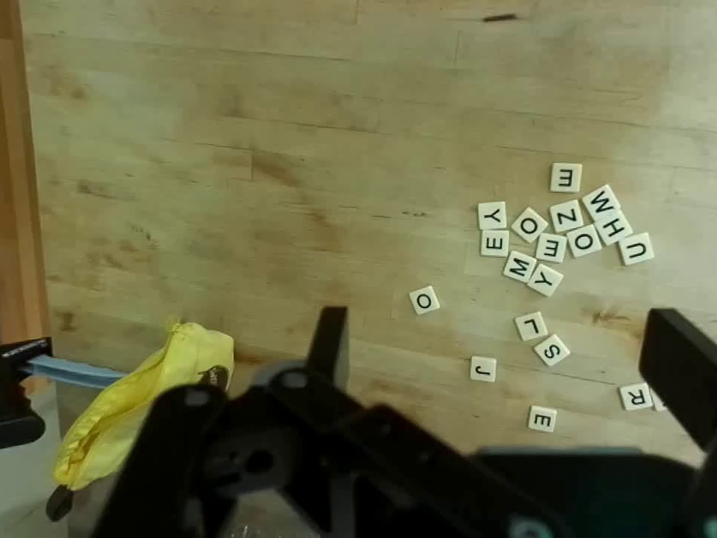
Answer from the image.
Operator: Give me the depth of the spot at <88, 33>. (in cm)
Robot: It's about 44.6 cm away.
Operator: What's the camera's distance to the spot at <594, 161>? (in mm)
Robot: 355 mm, roughly.
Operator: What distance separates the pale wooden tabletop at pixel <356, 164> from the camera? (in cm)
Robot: The depth is 40.5 cm.
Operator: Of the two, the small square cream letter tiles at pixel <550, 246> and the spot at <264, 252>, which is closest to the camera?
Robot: Looks like the small square cream letter tiles at pixel <550, 246>.
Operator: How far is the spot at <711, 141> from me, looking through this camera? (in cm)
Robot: 33.1 cm from the camera.
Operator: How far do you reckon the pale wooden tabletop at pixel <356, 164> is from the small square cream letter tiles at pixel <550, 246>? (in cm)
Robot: Best guess: 15.1 cm.
